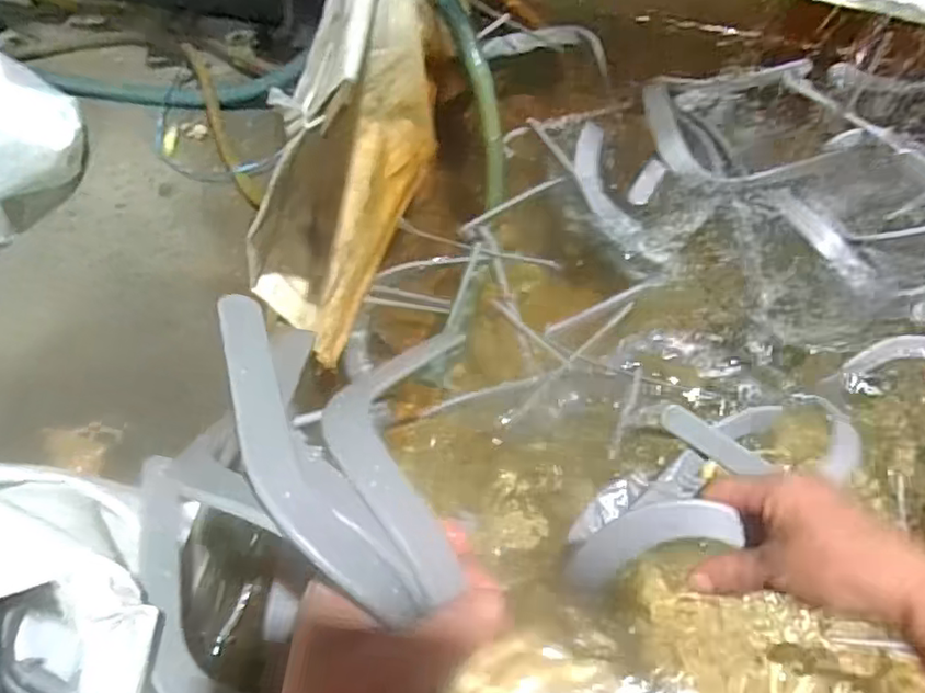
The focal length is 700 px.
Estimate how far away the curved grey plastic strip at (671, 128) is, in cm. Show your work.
Endpoints: (647, 84), (705, 180)
True size: about 12.0 cm
Size in pixels = sqrt((705 - 647)^2 + (180 - 84)^2) = 112 px
Distance = focal length * true size / size in pixels = 700 * 12.0 / 112 = 75.0 cm
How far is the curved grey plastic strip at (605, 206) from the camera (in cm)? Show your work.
Endpoints: (586, 122), (659, 263)
True size: about 16.7 cm
Size in pixels = sqrt((659 - 586)^2 + (263 - 122)^2) = 159 px
Distance = focal length * true size / size in pixels = 700 * 16.7 / 159 = 73.5 cm
